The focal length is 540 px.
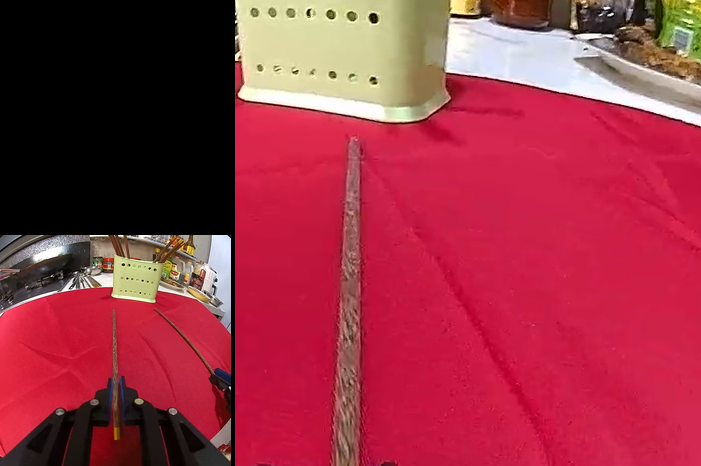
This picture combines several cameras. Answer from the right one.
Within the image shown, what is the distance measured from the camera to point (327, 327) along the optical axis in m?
0.172

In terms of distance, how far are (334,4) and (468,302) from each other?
0.220 meters

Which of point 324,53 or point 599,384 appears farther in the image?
point 324,53

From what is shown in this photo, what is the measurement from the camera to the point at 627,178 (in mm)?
315

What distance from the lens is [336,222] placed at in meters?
0.227

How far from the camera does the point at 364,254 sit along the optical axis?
0.210 meters

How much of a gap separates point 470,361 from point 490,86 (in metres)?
0.308

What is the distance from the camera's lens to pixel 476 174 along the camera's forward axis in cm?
28.7

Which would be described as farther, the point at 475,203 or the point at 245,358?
the point at 475,203

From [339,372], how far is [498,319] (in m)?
0.060

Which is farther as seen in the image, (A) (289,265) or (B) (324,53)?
(B) (324,53)

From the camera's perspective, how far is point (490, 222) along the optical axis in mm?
244

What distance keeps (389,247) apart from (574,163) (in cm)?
14.9

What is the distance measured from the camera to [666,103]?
0.521m

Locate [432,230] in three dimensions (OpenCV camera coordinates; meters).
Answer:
(-0.015, -0.001, 0.233)

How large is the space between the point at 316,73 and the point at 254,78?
5.3cm

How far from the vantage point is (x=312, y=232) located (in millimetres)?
219

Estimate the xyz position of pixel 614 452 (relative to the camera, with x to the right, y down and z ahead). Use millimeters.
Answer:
(46, 61, 147)

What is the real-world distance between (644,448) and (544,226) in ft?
0.393

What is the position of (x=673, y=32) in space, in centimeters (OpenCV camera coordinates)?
(32.9, -31.4, 76.0)

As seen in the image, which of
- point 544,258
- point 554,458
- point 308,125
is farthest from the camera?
point 308,125

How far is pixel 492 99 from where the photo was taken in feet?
1.325

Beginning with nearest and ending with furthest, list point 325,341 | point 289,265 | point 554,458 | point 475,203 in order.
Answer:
point 554,458 < point 325,341 < point 289,265 < point 475,203
